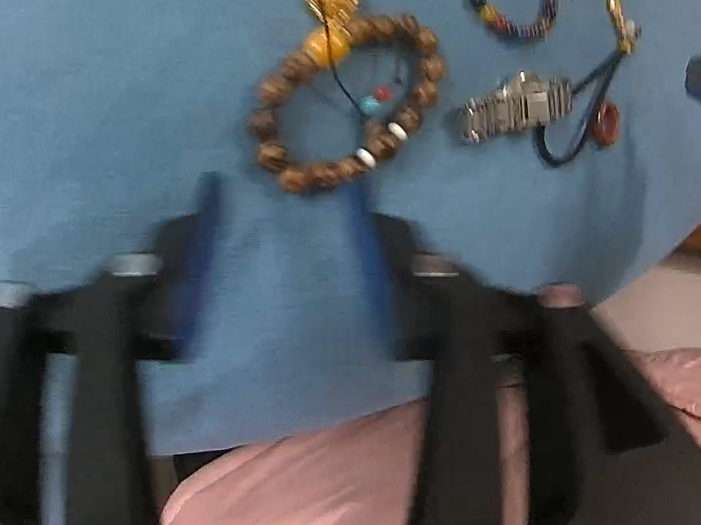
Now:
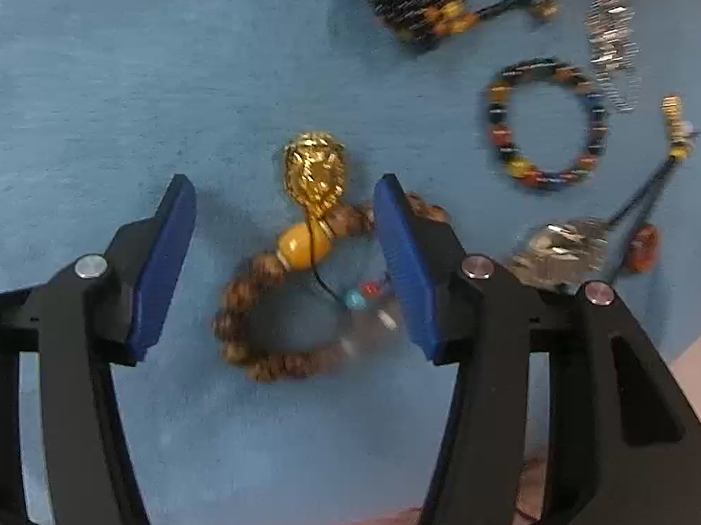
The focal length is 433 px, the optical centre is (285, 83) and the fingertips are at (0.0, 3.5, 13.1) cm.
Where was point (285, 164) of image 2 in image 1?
out of view
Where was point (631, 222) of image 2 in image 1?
[592, 96]
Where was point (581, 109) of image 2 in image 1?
out of view
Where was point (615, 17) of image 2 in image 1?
out of view
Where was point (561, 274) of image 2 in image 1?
[538, 112]
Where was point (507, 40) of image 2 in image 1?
out of view
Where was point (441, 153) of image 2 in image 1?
out of view
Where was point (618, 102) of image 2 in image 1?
out of view
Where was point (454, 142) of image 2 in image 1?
out of view
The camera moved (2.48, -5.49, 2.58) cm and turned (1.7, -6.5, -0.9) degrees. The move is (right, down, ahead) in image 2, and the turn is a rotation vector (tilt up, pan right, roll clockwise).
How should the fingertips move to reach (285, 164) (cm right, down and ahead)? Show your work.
Same point in image 1: out of view, so can't triangulate
Estimated depth ≈ 12.7 cm
Right of the camera = (x - centre x) × depth / focal length = (285 - 285) × 12.7 / 433 = 0.0 cm
Down from the camera = (y - centre y) × depth / focal length = (164 - 83) × 12.7 / 433 = 2.4 cm
Offset = (right, down, depth) - fingertips = (0.0, 2.4, 12.7) - (0.0, 3.5, 13.1) = (0.0, -1.1, -0.4) cm
Is that point where the fingertips would close? maybe
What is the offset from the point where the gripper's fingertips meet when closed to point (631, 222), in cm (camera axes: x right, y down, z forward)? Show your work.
Same point in image 1: (592, 96)
Lens distortion: too large to triangulate
Estimated depth ≈ 15.8 cm
Right of the camera ≈ 17.5 cm
Down from the camera ≈ 7.1 cm
Offset = (right, down, depth) - fingertips = (17.5, 7.1, 15.8) - (0.0, 3.5, 13.1) = (17.5, 3.6, 2.7) cm
Is that point where the fingertips would close? no
